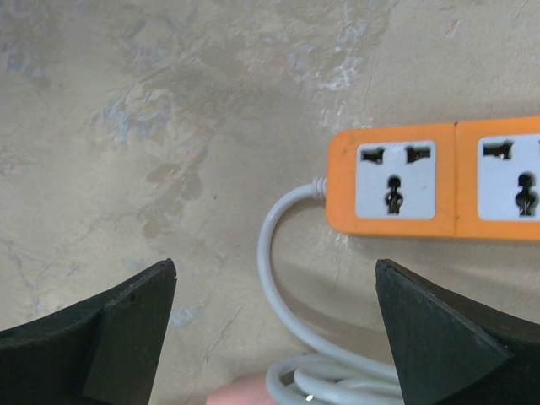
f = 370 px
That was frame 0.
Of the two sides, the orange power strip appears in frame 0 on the right.
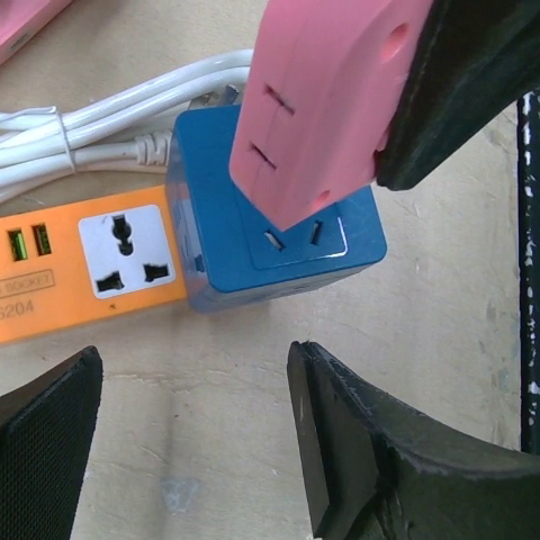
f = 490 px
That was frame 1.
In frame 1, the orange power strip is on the left.
